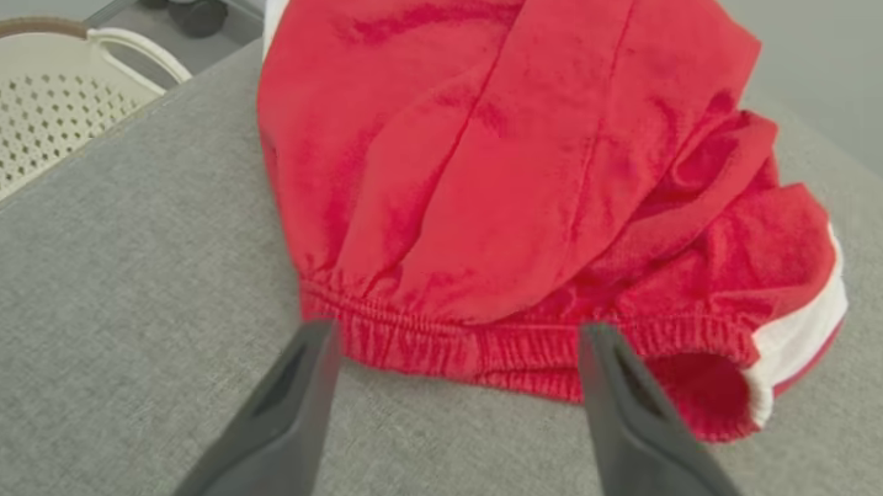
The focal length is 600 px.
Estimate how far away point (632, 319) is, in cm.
19.1
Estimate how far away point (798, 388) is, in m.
0.224
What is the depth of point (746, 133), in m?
0.205
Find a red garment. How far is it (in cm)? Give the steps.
Location: (524, 175)
Edge pixels: (258, 106), (830, 231)
Span in pixels = sqrt((830 - 258)**2 + (231 - 106)**2) = 585 px
True span ~ 20.1 cm
Distance from the camera = focal length * true span / span in pixels = 600 * 20.1 / 585 = 20.6 cm
